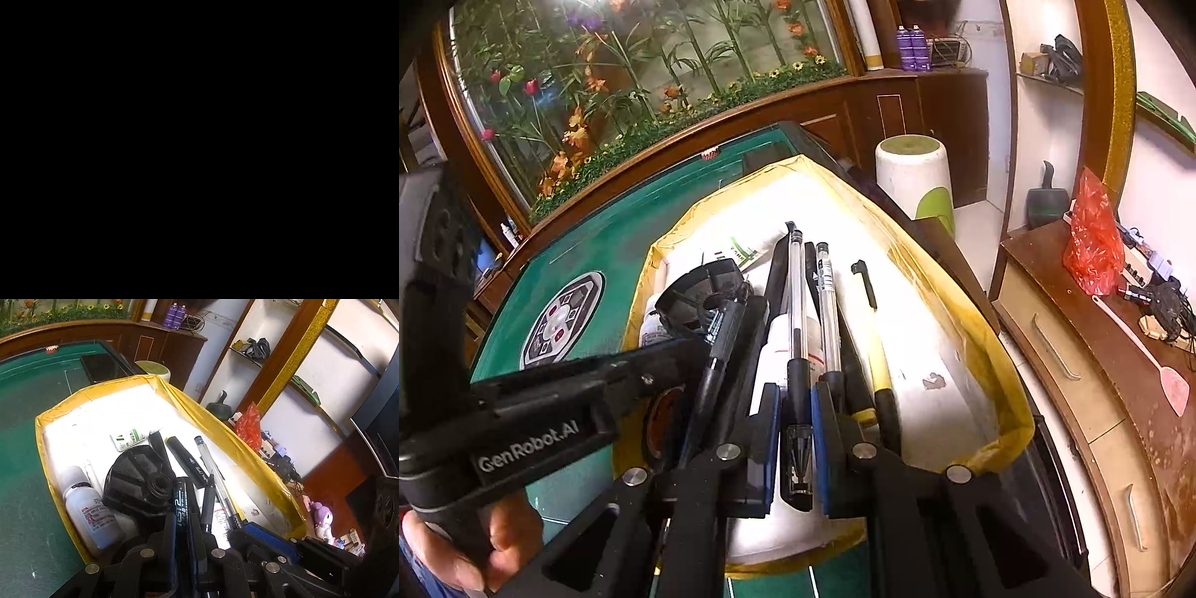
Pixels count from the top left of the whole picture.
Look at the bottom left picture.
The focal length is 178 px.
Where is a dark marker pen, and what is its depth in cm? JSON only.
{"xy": [181, 503], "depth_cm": 13.1}
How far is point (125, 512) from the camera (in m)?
0.134
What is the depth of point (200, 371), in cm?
137.7
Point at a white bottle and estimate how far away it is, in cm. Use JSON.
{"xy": [90, 509], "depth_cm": 12.2}
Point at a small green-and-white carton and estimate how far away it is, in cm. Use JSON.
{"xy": [127, 438], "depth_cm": 17.8}
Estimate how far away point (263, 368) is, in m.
0.852
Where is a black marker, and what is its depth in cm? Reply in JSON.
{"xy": [188, 460], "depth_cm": 19.9}
